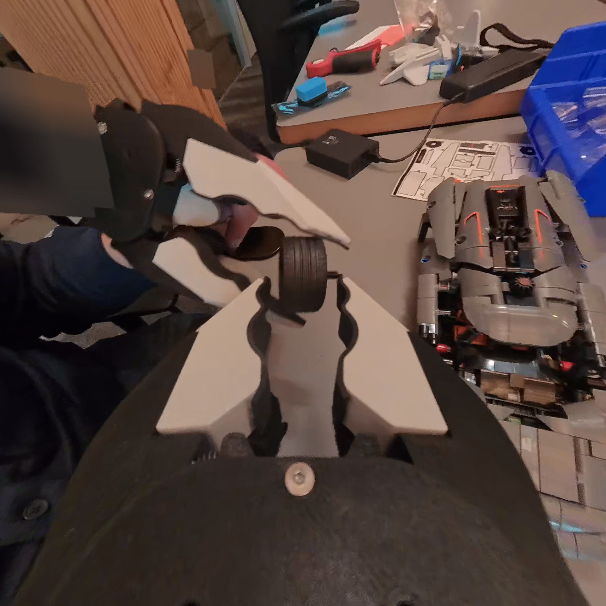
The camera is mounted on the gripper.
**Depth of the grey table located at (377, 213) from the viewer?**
0.345 meters

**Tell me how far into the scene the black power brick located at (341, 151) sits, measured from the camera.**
0.397 meters

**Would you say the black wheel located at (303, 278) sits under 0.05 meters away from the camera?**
no

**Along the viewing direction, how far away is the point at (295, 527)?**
0.043 meters

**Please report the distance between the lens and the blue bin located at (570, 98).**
0.331 meters

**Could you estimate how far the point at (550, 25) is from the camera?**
0.472 meters

